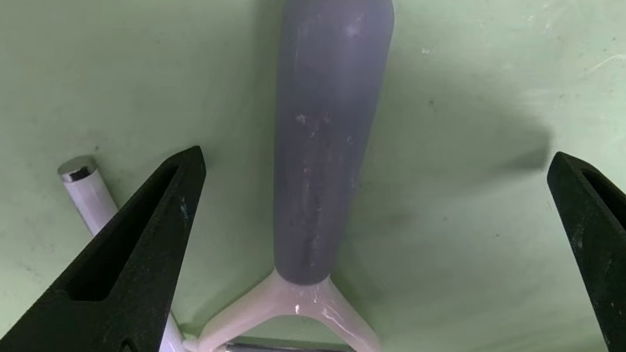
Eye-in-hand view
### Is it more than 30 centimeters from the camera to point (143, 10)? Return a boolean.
false

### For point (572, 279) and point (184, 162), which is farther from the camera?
point (572, 279)

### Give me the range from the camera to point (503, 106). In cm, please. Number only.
11.6

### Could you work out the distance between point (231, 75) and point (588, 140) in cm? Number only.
9.8

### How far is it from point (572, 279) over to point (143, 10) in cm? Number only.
15.4

